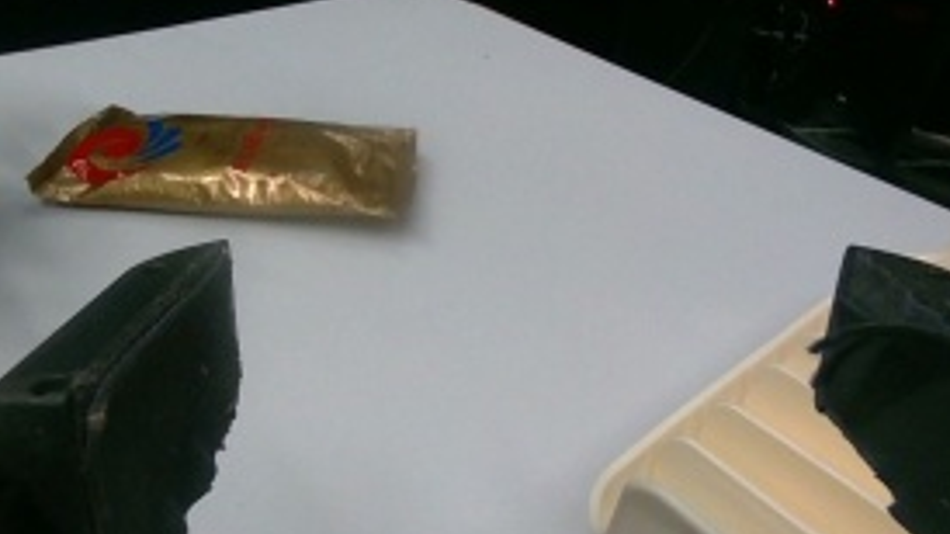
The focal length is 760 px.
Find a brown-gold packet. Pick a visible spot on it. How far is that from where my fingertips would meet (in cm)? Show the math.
Where the fingertips would meet: at (511, 310), depth ≈ 11.2 cm
Brown-gold packet: at (164, 161), depth ≈ 39.5 cm
Forward = object depth - fingertip depth = 39.5 - 11.2 = 28.3 cm
Right of the fingertips ≈ -15.9 cm
Down from the fingertips ≈ -5.7 cm
Straight-line distance = √(forward² + right² + down²) = √(28.3² + (-15.9)² + (-5.7)²) = 33.0 cm
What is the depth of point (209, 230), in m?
0.389
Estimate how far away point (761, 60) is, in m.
1.771
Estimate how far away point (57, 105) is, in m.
0.487
